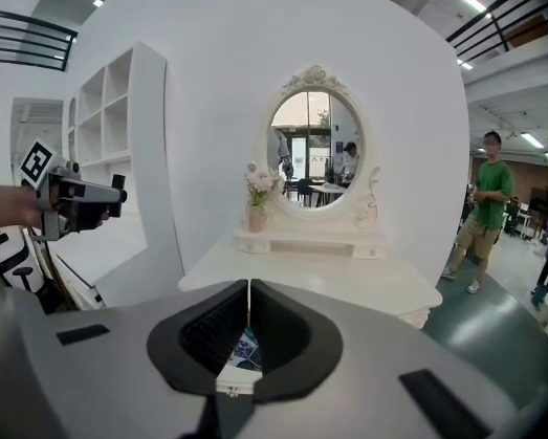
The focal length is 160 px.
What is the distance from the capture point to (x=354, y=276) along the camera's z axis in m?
0.600

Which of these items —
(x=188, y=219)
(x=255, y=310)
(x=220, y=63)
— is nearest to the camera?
(x=255, y=310)

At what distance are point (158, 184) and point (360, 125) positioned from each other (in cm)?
109.0

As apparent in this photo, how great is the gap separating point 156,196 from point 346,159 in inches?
40.32

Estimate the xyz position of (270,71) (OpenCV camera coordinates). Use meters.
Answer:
(0.007, -0.697, 0.578)

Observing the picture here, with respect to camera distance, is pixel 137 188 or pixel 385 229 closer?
pixel 137 188

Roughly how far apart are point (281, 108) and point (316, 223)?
57.7cm

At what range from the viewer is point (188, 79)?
2.007 ft

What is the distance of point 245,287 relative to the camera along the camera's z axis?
4.04 inches

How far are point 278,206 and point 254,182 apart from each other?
7.92 inches

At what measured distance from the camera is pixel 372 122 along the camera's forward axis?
1.974 ft

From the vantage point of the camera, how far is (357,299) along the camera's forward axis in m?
0.486

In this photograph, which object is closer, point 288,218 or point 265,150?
point 265,150

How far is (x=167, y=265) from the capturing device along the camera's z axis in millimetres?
874

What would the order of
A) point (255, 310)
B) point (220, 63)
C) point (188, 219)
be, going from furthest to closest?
point (188, 219), point (220, 63), point (255, 310)

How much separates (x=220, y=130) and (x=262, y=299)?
0.833m

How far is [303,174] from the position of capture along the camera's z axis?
753 mm

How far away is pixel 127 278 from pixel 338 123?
126.8 centimetres

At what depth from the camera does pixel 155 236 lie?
76.0 cm

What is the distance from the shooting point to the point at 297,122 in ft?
2.182

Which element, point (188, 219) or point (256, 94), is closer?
point (256, 94)

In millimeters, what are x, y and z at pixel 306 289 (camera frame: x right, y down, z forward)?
(115, 241, 531)

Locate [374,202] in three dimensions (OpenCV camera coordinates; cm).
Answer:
(49.1, -7.4, 72.0)
